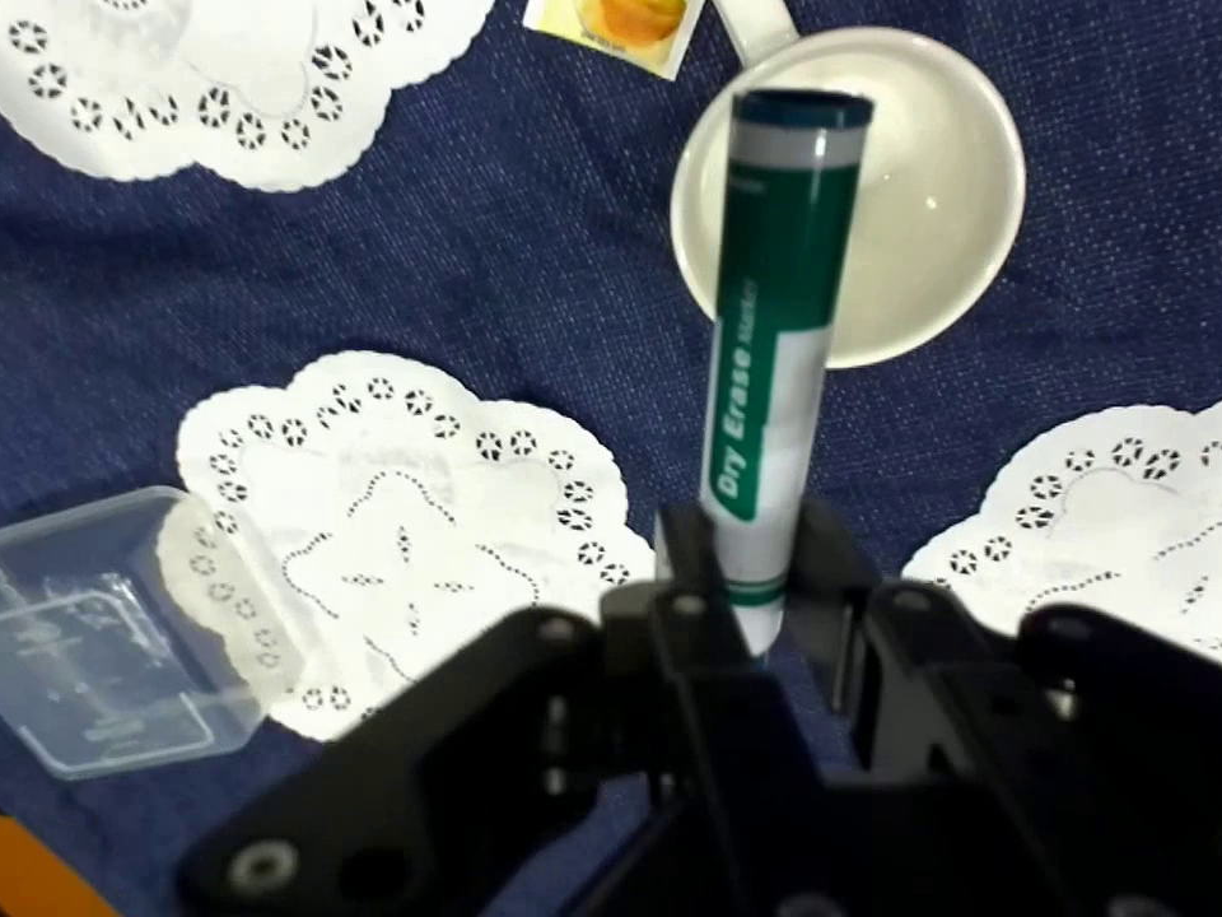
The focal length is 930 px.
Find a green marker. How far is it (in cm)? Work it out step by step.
Location: (782, 371)
Edge pixels: (712, 358), (824, 378)
Apparent size = √((824 - 712)² + (378 - 358)²) = 114 px
True size ≈ 1.7 cm
Distance = focal length · true size / apparent size = 930 · 1.7 / 114 = 13.9 cm
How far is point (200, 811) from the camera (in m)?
0.567
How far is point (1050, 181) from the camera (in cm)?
34.0
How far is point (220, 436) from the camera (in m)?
0.433
